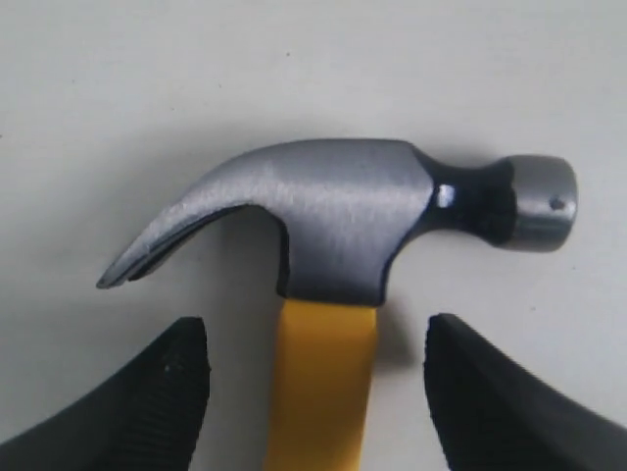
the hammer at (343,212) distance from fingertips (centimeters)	3.9
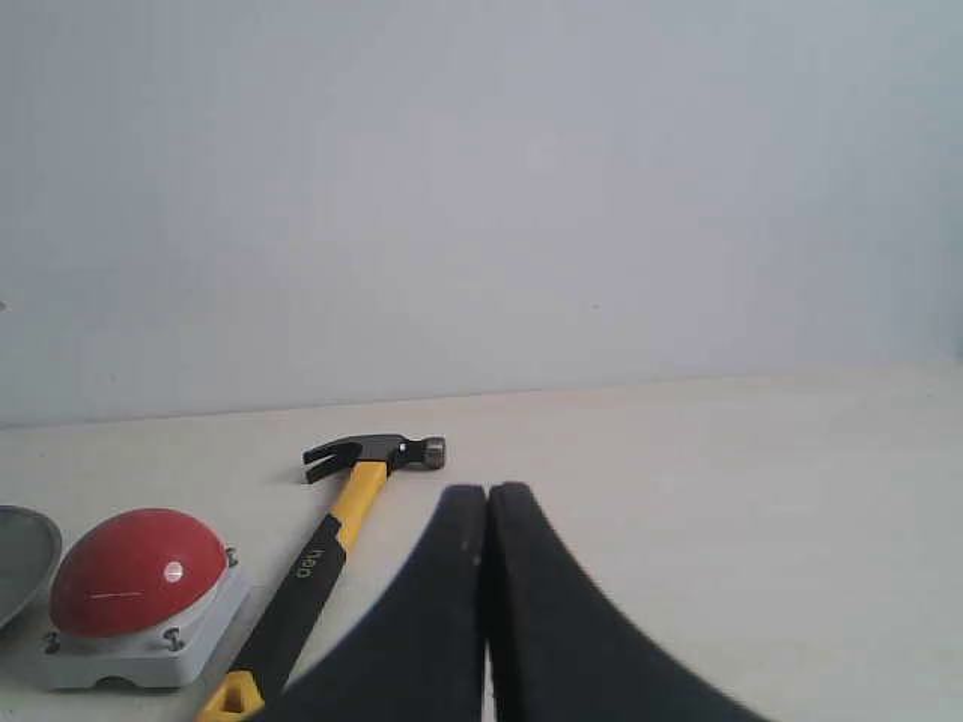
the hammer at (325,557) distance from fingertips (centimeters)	36.9
